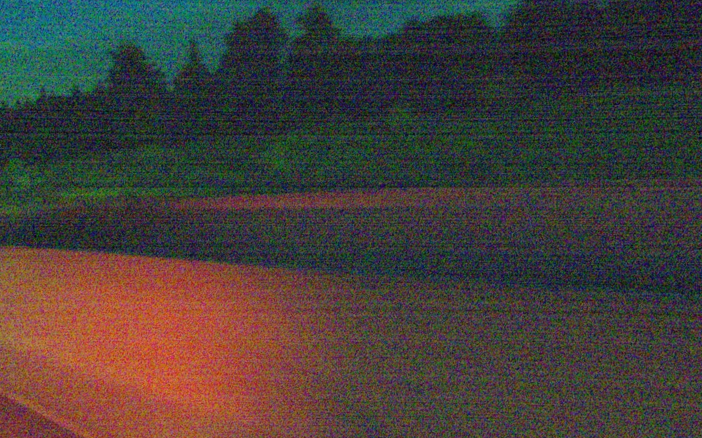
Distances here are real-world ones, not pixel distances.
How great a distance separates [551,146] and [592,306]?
91.1 feet

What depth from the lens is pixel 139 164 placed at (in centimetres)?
5602

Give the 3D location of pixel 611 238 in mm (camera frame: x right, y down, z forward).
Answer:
(1503, 108, 3461)

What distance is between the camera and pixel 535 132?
30223 millimetres

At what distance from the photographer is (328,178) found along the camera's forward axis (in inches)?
1398

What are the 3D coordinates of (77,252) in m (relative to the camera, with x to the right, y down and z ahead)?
(-2.88, 0.34, 6.08)

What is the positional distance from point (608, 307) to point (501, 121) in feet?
107

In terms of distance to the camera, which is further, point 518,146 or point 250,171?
point 250,171

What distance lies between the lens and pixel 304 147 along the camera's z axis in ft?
134

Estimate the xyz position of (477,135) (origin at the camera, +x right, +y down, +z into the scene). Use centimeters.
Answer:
(689, -447, 3239)

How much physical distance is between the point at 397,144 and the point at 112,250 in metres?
30.0

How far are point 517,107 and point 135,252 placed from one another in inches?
1257

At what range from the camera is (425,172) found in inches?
1228

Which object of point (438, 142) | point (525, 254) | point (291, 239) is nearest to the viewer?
point (525, 254)

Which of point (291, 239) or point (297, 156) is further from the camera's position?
point (297, 156)

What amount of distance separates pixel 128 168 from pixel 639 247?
58437 mm

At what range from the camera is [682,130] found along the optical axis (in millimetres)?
24916

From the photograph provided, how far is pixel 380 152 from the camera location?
35681mm

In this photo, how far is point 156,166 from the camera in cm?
5283

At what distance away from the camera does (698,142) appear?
23.6 meters

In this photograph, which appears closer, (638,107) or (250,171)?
(638,107)

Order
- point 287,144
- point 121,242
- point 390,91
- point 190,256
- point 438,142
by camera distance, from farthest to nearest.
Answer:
point 390,91 → point 287,144 → point 438,142 → point 121,242 → point 190,256

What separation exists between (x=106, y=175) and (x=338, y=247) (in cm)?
5861
